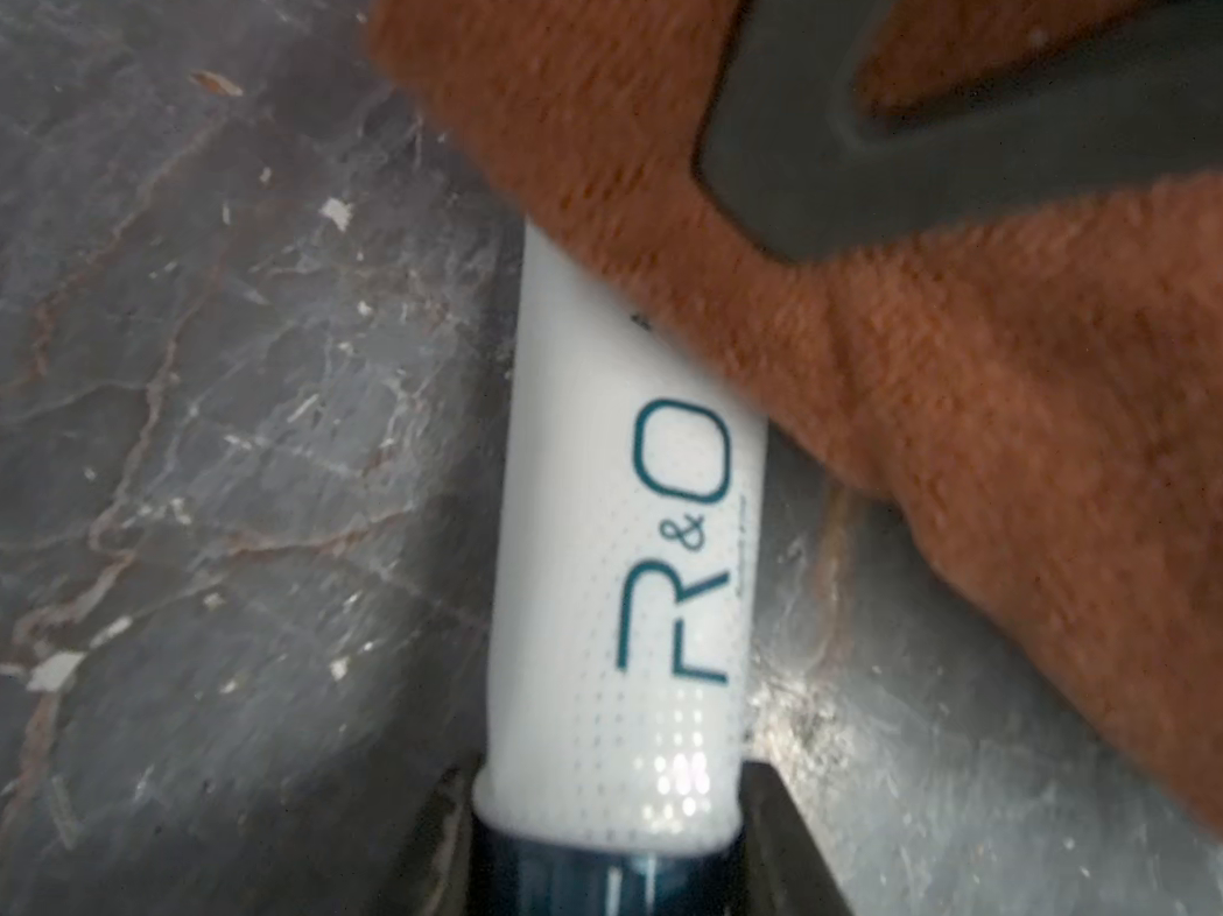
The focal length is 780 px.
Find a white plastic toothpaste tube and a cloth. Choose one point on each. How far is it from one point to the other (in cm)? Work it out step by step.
White plastic toothpaste tube: pixel (634, 445), depth ≈ 8.8 cm
Cloth: pixel (1140, 392), depth ≈ 7.5 cm
Difference in the image plane ≈ 4.8 cm
Depth difference = 8.8 - 7.5 = 1.3 cm
Total distance = √(difference in the image plane² + depth difference²) = √(4.8² + 1.3²) = 5.0 cm
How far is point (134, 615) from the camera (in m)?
0.095
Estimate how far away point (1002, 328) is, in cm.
8.1
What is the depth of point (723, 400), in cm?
9.2
